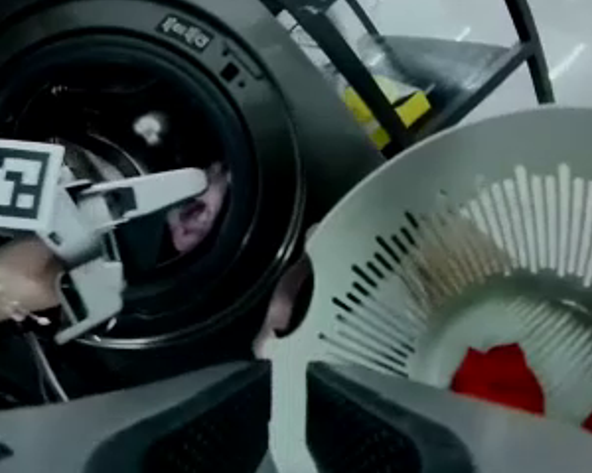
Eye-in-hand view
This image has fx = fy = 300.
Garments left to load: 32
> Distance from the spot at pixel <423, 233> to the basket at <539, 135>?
0.16 meters
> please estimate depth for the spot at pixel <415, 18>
1.93 meters
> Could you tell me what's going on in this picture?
A gripper with a black-and-white square marker reaches into the round opening of a dark front-loading washing machine, beside a pale slotted basket with red fabric inside.
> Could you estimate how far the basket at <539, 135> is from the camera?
0.20 meters
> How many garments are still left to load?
There are 32 garments left to load.
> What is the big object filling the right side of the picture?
A slotted plastic laundry basket
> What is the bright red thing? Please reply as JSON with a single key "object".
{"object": "piece of red cloth"}
